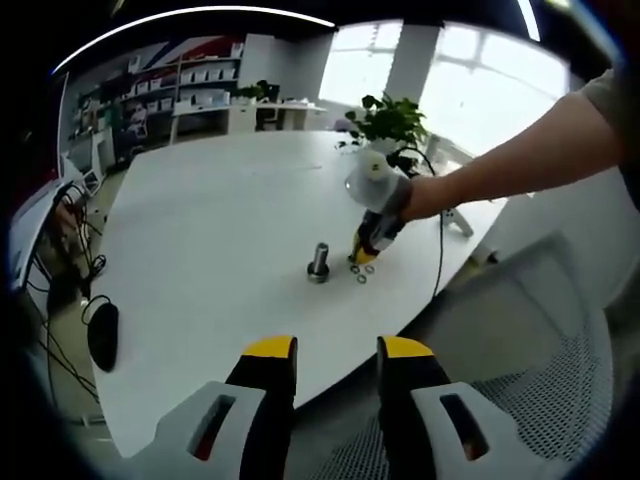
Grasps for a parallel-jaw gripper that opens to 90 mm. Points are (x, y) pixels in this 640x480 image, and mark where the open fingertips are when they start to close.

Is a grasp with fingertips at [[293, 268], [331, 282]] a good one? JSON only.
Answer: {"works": false, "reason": "misses"}

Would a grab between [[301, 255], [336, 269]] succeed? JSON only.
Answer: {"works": true}

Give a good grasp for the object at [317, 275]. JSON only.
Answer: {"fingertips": [[307, 261], [332, 260]]}

